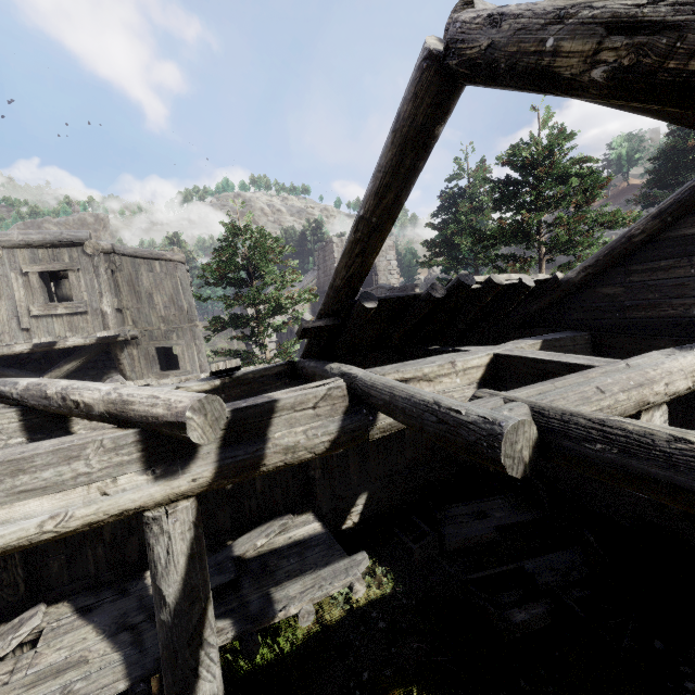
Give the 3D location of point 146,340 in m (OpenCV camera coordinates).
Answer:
(-7.47, -0.26, 12.89)

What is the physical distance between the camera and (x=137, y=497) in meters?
3.34

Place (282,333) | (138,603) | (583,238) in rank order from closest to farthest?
(138,603) → (583,238) → (282,333)

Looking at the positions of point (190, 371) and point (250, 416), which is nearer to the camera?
point (250, 416)

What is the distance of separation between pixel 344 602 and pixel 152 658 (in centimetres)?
308

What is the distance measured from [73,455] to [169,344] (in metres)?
10.9

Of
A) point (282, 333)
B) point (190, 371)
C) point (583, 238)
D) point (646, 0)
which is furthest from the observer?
point (282, 333)

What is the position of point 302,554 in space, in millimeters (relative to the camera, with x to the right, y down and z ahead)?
(-748, 3435, 5770)

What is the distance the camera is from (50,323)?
993cm

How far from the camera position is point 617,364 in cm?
365

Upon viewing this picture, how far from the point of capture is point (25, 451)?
3078 millimetres

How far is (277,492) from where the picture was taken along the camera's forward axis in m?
6.71

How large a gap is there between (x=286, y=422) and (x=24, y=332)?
33.4ft

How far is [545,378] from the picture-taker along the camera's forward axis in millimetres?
4469

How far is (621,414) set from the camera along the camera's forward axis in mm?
3068

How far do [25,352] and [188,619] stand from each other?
987 centimetres

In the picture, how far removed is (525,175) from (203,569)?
15814 millimetres

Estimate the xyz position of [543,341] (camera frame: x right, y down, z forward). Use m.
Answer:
(3.20, -0.10, 5.68)

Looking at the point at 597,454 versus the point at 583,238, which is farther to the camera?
the point at 583,238

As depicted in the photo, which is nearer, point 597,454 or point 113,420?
point 597,454

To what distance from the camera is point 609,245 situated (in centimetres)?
591

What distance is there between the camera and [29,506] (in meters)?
3.01

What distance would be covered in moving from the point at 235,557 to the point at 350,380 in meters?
3.73
